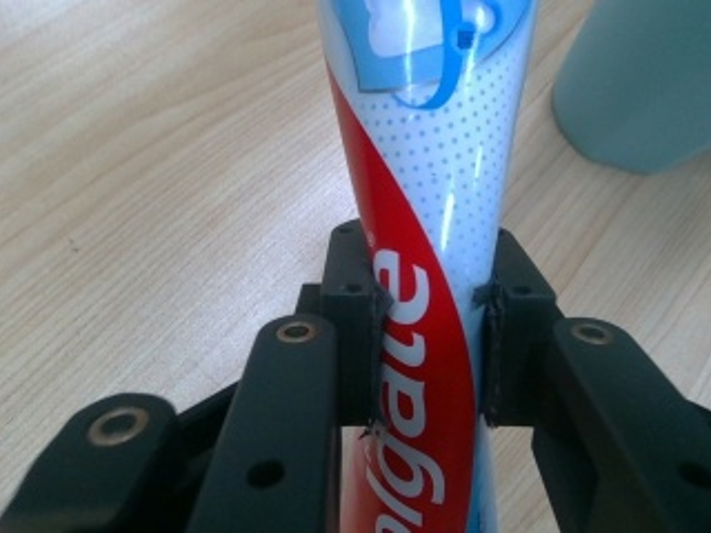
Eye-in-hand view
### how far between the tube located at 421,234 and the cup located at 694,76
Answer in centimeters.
13.2 cm

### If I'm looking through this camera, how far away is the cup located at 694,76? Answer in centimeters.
14.8 cm

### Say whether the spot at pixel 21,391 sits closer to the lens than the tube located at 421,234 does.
no

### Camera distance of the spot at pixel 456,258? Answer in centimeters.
8.2 cm

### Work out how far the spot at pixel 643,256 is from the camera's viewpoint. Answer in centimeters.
20.6 cm

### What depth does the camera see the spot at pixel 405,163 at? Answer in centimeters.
7.8 cm

